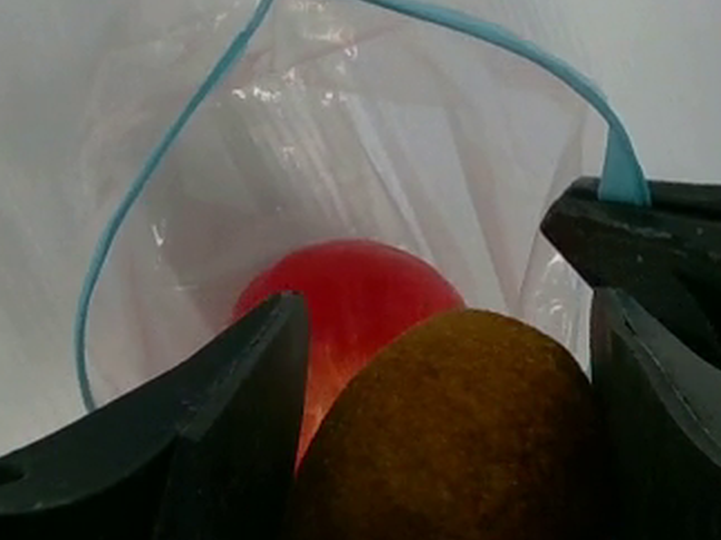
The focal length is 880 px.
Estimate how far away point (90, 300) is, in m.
0.277
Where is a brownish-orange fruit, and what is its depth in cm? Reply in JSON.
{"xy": [440, 523], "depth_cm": 10.6}
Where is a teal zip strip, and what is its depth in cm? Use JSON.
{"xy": [387, 10], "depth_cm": 32.1}
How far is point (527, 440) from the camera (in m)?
0.114
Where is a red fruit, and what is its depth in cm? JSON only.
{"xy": [356, 288], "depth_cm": 25.3}
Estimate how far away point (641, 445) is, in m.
0.108
